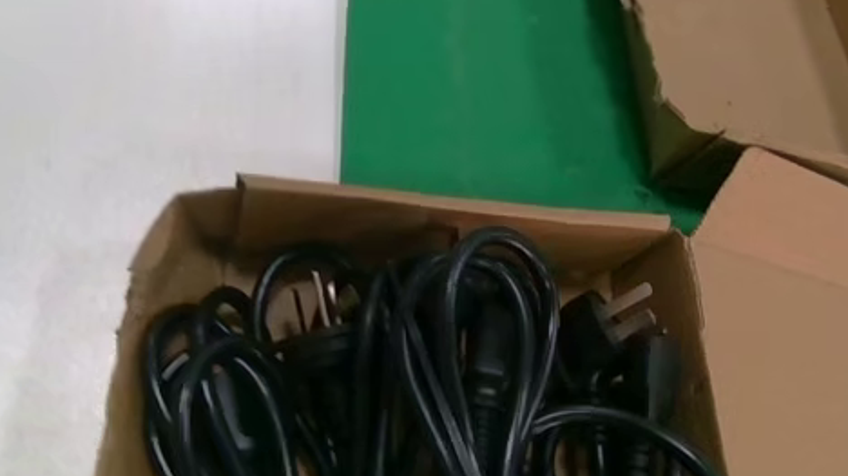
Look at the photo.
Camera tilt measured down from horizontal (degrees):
61
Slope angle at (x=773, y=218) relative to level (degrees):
28
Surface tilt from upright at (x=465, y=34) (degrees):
90
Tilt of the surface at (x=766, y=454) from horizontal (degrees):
13
